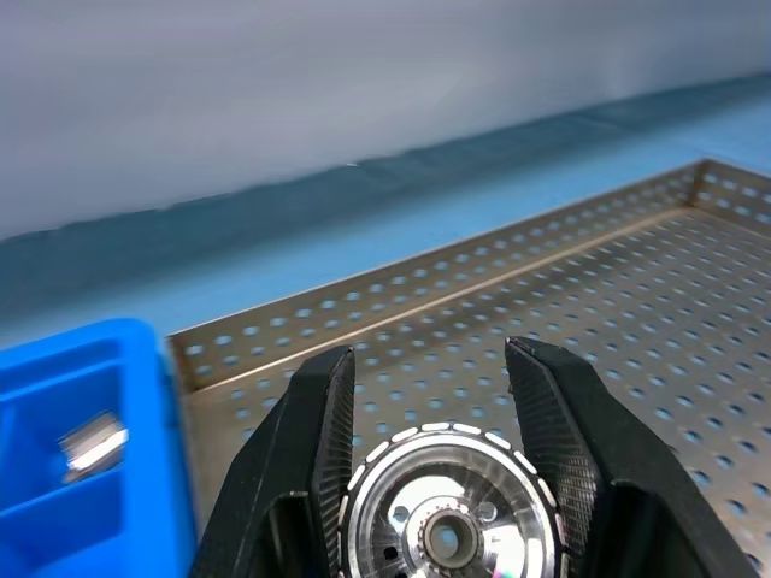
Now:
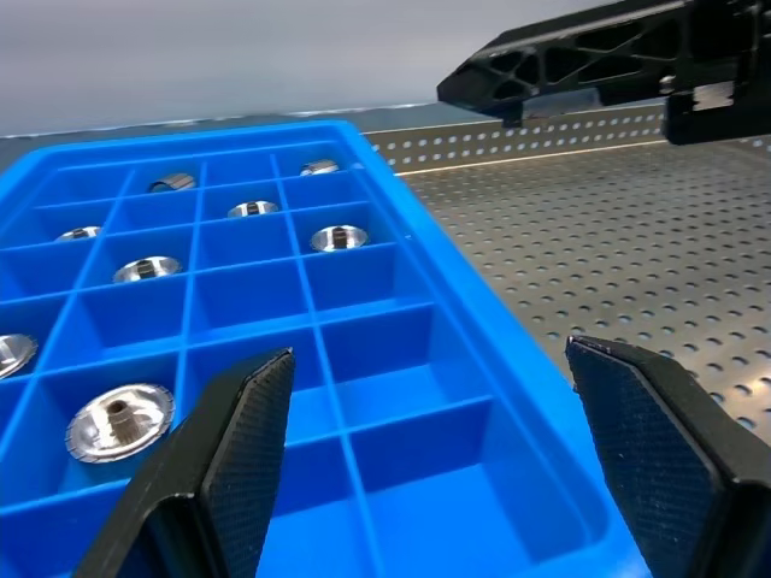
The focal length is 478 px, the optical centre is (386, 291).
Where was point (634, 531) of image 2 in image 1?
on the gripper
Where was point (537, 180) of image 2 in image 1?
[468, 374]
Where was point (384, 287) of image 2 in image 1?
out of view
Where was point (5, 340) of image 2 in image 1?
out of view
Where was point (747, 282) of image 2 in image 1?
out of view
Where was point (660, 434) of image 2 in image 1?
on the gripper
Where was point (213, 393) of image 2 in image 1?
on the gripper
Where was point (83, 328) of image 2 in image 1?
out of view
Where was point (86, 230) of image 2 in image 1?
out of view
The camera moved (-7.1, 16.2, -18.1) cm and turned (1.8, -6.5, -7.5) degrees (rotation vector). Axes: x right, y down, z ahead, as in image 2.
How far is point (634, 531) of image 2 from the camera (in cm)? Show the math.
In image 1: it moves with the camera, so can't triangulate
Estimated depth ≈ 7.9 cm
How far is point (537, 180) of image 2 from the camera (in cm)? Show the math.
In image 1: (468, 374)
Lens distortion: small
With the camera's turn undone = (468, 374) rotated by (-1.8, 6.5, 7.5) degrees = (513, 406)
Disparity in y = 406 − 180 = 226 px
Pixels from centre = 406 − 291 = 115 px
Depth = (focal length × move down − pixels from centre × move ahead) ÷ disparity = (478 × 16.2 − 115 × (-18.1)) ÷ 226 = (7743.6 − (-2081.5)) ÷ 226 = 9825.1 ÷ 226 = 43.5 cm
